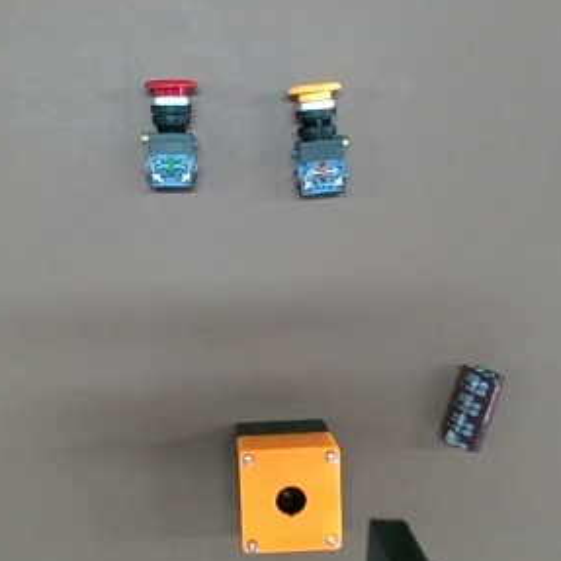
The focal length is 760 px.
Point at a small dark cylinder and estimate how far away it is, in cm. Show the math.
Position in the image: (472, 407)
Opposite edges: (457, 448), (483, 369)
Apparent size = √((483 − 457)² + (448 − 369)²) = 83 px
True size ≈ 6.4 cm
Depth = focal length × true size / apparent size = 760 × 6.4 / 83 = 58.6 cm
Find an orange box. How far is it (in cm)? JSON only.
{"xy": [288, 489], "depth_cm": 54.2}
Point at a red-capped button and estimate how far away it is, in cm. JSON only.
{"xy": [172, 141], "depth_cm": 54.2}
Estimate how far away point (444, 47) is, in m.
0.562
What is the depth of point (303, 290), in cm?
58.5
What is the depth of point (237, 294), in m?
0.585
